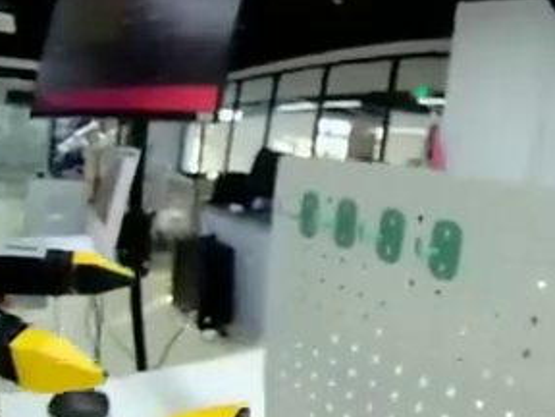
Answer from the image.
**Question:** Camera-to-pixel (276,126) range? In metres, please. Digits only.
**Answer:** 5.22

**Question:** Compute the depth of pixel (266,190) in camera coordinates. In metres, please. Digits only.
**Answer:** 3.03

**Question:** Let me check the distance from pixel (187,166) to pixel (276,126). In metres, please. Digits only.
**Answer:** 1.28

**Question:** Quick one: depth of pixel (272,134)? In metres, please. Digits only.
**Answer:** 5.25

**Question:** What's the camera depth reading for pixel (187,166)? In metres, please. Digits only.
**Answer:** 5.34

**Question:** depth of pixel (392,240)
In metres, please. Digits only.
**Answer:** 0.32

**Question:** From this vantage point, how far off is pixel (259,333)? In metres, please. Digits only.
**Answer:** 2.52

